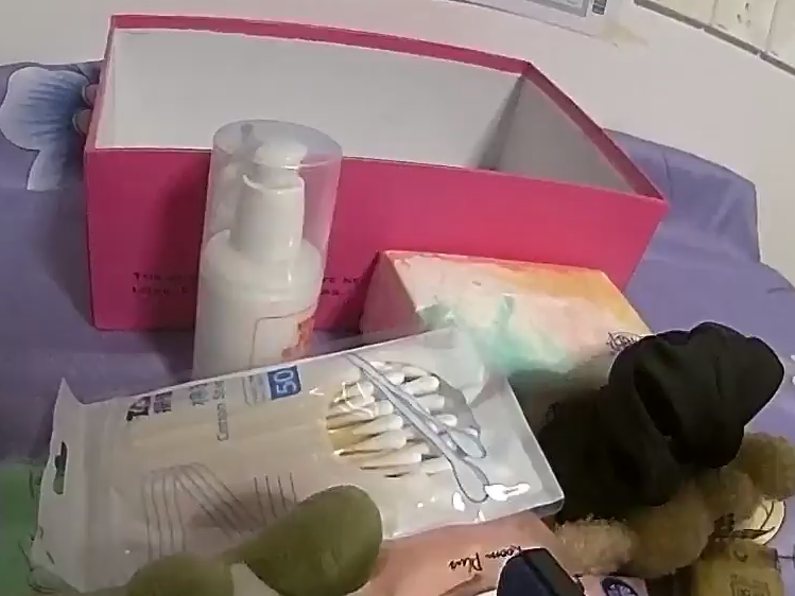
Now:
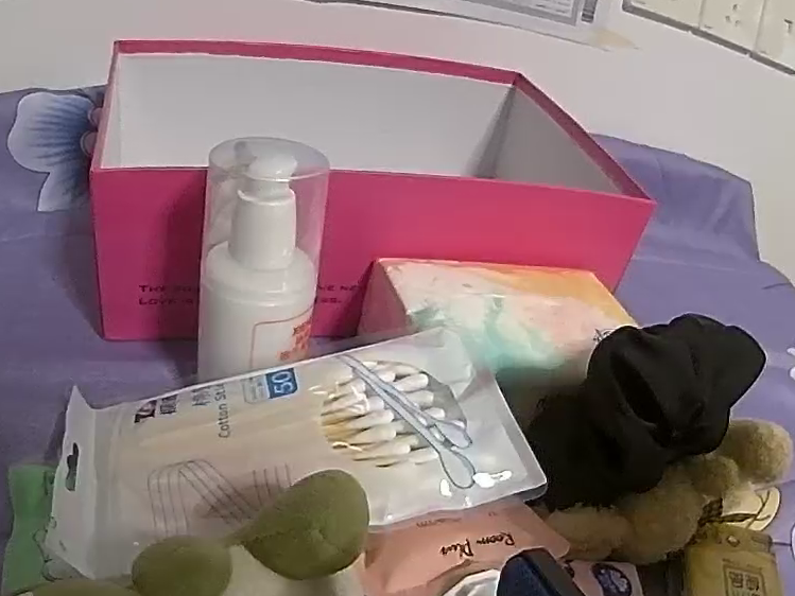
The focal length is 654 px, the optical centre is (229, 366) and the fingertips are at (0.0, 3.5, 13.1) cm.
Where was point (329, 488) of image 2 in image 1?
[342, 508]
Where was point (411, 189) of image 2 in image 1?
[423, 180]
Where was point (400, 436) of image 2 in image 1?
[411, 444]
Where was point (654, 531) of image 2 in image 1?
[663, 545]
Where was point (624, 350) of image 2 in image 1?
[647, 363]
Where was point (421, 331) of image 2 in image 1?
[431, 330]
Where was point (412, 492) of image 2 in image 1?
[422, 505]
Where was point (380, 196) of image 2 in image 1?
[390, 187]
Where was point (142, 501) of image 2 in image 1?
[135, 508]
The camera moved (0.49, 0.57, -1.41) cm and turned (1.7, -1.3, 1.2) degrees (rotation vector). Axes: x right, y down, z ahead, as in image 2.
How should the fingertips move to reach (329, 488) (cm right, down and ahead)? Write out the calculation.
Match in image 1: (342, 508)
Lens distortion: small
Corrected for the turn = (342, 508) rotated by (-1.7, 1.3, -1.2) degrees = (361, 527)
Shift in y = 527 − 488 = 39 px
Pixels from centre = 527 − 366 = 161 px
Depth = (focal length × move down − pixels from centre × move ahead) / shift = (654 × 0.57 − 161 × (-1.41)) / 39 = (372.78 − (-227.01)) / 39 = 599.79 / 39 = 15.4 cm
Right of the camera = (x − centre x) × depth / focal length = (329 − 229) × 15.4 / 654 = 2.4 cm
Down from the camera = (y − centre y) × depth / focal length = (488 − 366) × 15.4 / 654 = 2.9 cm
Offset = (right, down, depth) − fingertips = (2.4, 2.9, 15.4) − (0.0, 3.5, 13.1) = (2.4, -0.6, 2.3) cm
Is that point where the fingertips would close? no
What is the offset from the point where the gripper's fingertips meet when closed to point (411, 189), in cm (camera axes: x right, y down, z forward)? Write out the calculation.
Match in image 1: (423, 180)
Lens distortion: noticeable, but triangulation still works here
Corrected for the turn = (423, 180) rotated by (-1.7, 1.3, -1.2) degrees = (434, 195)
Shift in x = 434 − 411 = 23 px
Pixels from centre = 434 − 229 = 205 px
Depth = (focal length × move right − pixels from centre × move ahead) / shift = (654 × 0.49 − 205 × (-1.41)) / 23 = (320.46 − (-289.05)) / 23 = 609.51 / 23 = 26.5 cm
Right of the camera ≈ 7.8 cm
Down from the camera ≈ -7.6 cm
Offset = (right, down, depth) − fingertips = (7.8, -7.6, 26.5) − (0.0, 3.5, 13.1) = (7.8, -11.1, 13.4) cm
Is that point where the fingertips would close? no
